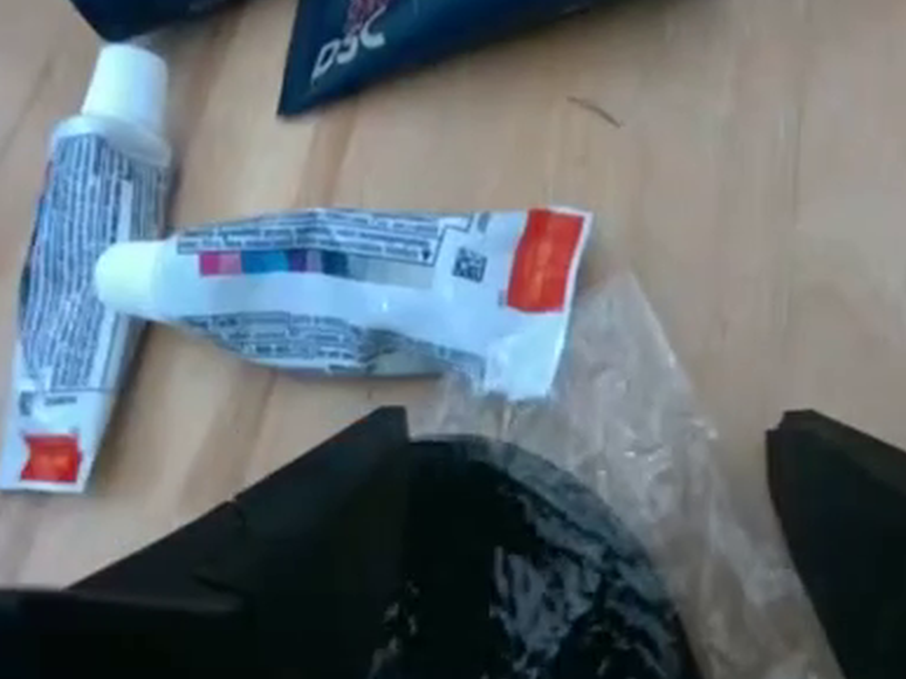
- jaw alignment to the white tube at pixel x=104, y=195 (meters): 0.097 left; 0.022 up
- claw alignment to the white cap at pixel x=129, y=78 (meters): 0.097 left; 0.044 up
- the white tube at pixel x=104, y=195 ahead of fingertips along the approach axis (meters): 0.062
